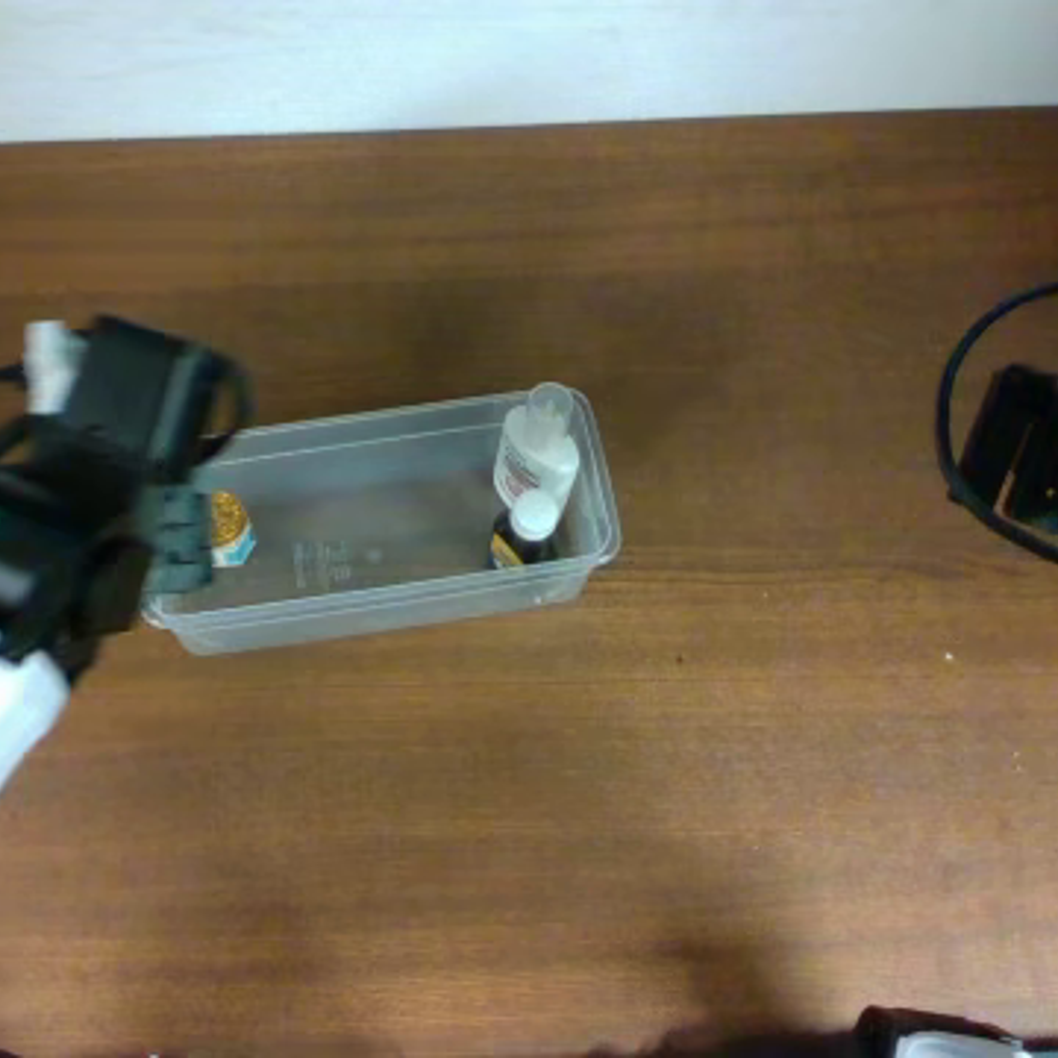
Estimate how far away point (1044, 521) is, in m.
0.587
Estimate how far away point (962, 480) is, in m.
0.615
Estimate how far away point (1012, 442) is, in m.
0.604
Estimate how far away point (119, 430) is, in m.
0.523
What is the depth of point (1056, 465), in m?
0.584
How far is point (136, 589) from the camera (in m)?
0.510
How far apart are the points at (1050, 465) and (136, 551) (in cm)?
39.2
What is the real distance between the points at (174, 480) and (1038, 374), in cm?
38.4
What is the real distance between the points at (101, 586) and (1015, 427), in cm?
40.9
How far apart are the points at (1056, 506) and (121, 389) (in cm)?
40.2
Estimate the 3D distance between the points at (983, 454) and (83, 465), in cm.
39.6
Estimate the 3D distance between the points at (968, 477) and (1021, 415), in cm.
3.5
